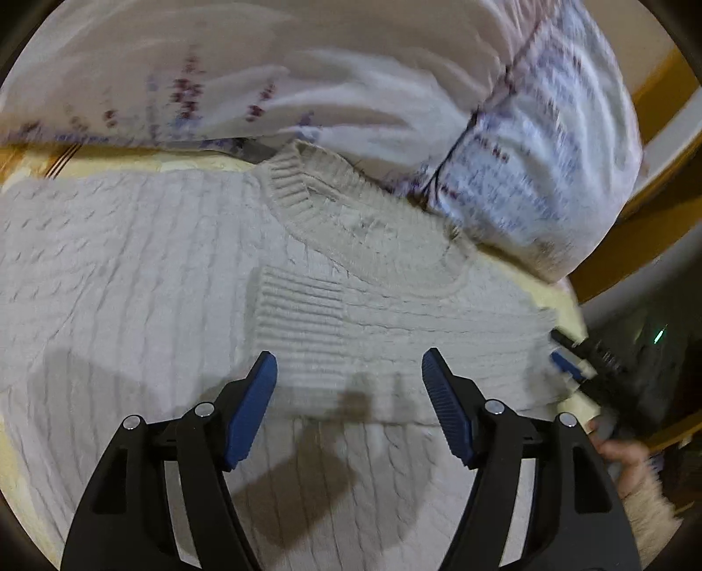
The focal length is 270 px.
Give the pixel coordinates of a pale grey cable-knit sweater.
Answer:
(132, 272)

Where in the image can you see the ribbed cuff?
[299,308]

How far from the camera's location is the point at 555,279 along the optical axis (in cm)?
38.9

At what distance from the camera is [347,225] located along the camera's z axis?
0.195 metres

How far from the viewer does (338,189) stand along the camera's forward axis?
0.640 feet

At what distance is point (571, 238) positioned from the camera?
0.932 ft

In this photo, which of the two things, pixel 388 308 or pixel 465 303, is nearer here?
pixel 388 308

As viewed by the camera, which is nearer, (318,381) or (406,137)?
(318,381)

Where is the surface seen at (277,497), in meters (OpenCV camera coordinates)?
(-0.034, 0.100, 0.095)

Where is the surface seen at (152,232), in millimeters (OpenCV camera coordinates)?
(-111, -30, 122)

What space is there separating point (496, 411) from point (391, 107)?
7.56 inches

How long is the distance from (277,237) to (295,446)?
12.0cm

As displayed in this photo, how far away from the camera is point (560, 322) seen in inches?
14.83

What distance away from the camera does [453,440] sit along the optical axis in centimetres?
7.2

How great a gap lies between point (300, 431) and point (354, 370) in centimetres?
4.7

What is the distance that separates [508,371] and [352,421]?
6.93 inches

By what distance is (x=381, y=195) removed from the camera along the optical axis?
0.750 feet

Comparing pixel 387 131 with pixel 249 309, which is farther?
pixel 387 131

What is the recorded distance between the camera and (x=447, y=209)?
0.835 feet
